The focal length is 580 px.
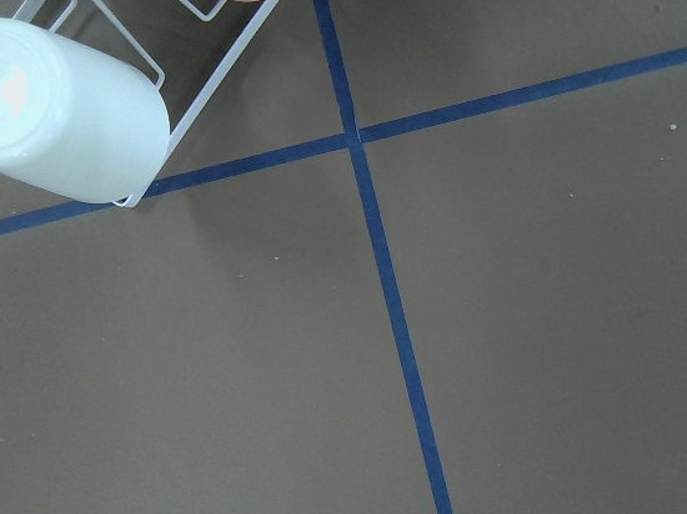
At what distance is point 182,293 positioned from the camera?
1.276 feet

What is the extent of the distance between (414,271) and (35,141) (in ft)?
0.749

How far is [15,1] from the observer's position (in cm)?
39.5

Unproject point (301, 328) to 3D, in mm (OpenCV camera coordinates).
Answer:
(-27, 47, 383)

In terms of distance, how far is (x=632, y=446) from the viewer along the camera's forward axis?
1.208 ft

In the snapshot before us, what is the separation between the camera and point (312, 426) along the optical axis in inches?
15.10

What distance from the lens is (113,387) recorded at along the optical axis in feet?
1.290

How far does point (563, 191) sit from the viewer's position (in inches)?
14.52

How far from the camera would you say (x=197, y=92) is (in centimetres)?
38.5

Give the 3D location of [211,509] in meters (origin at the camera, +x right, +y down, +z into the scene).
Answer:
(-0.088, 0.169, 0.390)

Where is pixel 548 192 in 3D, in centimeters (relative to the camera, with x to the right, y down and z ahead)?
(13.2, -4.1, 36.9)

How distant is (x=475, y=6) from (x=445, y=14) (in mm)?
20

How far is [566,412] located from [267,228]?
22.7cm

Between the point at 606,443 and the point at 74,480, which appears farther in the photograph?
the point at 74,480

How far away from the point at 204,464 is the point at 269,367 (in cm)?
7.9

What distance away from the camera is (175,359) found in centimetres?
39.0

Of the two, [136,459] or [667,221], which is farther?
[136,459]

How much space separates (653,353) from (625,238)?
0.076 metres

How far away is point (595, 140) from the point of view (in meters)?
0.367

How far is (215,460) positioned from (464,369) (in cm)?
17.5
